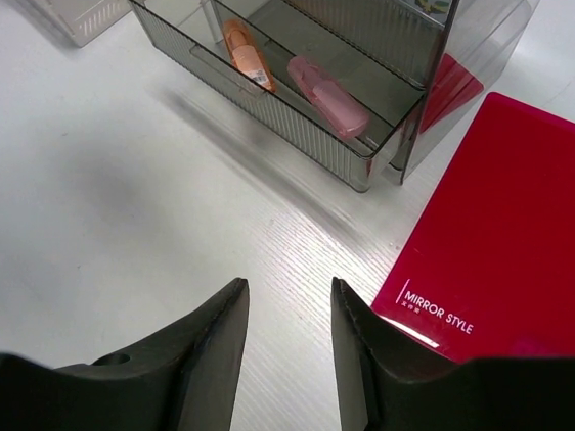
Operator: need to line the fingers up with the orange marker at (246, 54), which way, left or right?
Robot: I'd say left.
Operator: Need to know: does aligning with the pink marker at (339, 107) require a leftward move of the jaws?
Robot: No.
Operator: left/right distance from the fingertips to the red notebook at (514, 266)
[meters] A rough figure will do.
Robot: Looks like 0.17 m to the right.
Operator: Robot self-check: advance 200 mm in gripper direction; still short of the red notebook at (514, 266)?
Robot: No.
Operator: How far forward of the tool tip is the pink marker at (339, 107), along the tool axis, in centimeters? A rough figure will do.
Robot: 18 cm along the approach axis.
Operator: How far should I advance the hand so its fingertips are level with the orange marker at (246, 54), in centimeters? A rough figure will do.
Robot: 24 cm or so.
